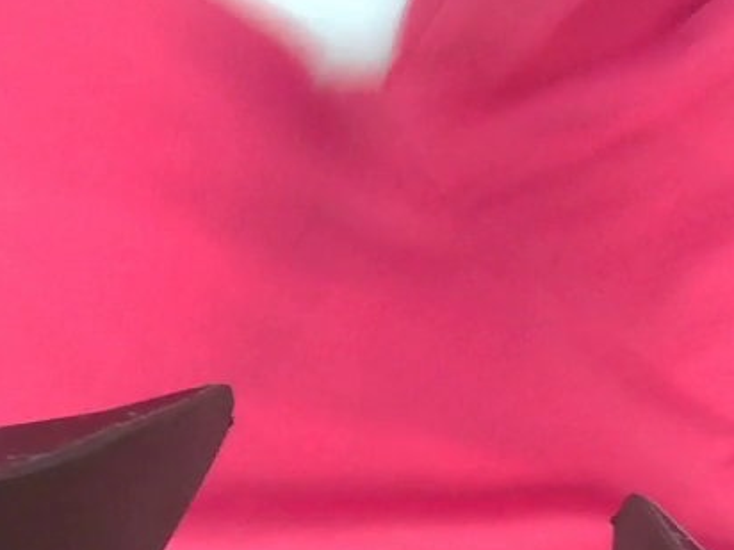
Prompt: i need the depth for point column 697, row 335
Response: 0.216 m.

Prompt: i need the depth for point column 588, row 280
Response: 0.217 m.

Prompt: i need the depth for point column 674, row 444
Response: 0.225 m.

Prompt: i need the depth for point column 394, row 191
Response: 0.216 m.

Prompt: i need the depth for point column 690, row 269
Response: 0.210 m.

